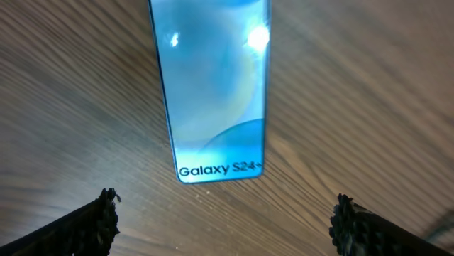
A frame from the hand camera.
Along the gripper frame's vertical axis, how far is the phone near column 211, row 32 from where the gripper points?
6.2 centimeters up
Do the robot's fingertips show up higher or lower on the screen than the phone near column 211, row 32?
lower
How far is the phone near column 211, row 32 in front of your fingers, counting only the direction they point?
9.2 centimeters
